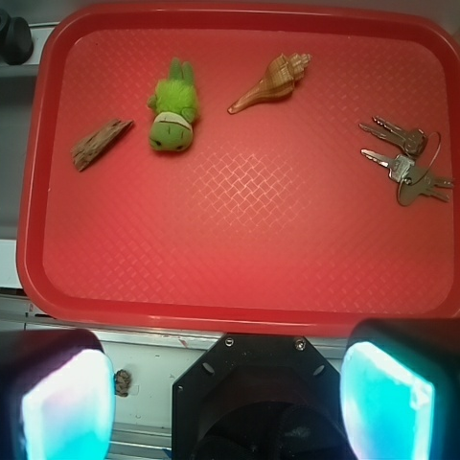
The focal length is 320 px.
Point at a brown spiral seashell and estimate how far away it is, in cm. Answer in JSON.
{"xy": [271, 82], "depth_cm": 27.7}
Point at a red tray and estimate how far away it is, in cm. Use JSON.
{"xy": [241, 277], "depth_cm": 28.1}
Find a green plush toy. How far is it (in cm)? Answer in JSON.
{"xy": [172, 117], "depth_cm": 27.0}
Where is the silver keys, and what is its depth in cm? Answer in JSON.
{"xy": [406, 163], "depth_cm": 28.1}
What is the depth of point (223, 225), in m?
0.286
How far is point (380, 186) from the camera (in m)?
0.283
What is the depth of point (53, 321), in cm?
29.7
